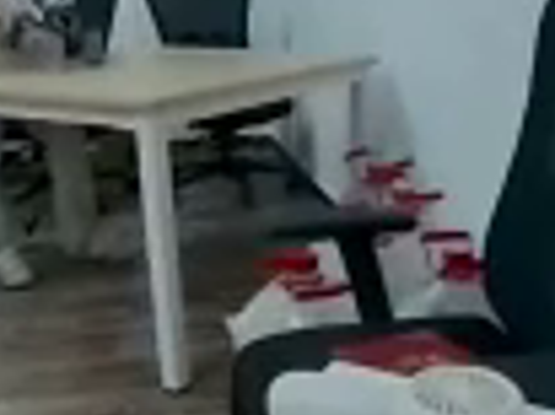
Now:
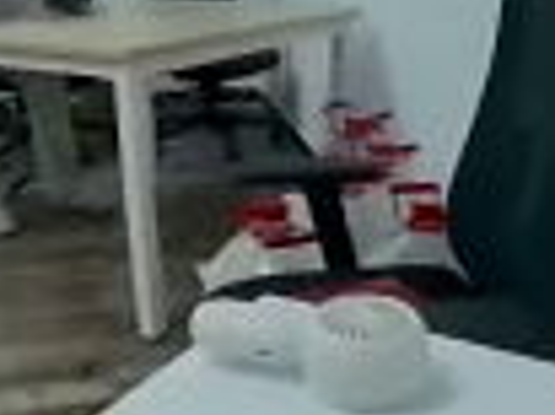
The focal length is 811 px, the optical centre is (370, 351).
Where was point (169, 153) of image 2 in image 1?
[186, 201]
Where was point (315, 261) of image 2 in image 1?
[348, 313]
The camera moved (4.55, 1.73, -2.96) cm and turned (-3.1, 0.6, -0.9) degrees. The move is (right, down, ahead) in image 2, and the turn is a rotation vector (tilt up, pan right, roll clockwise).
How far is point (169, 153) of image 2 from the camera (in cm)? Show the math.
Same point in image 1: (186, 201)
Lens distortion: too large to triangulate
Depth: about 350.9 cm
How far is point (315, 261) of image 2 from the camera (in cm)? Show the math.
Same point in image 1: (348, 313)
Lens distortion: small
Corrected for the turn = (348, 313) rotated by (3.1, -0.6, 0.9) degrees = (340, 268)
Shift in x = 340 - 315 = 25 px
Pixels from centre = 340 - 370 = -30 px
Depth = (focal length * move right - pixels from centre * move ahead) / shift = (811 * 4.55 - (-30) * (-2.96)) / 25 = (3690.05 - 88.8) / 25 = 3601.25 / 25 = 144.1 cm
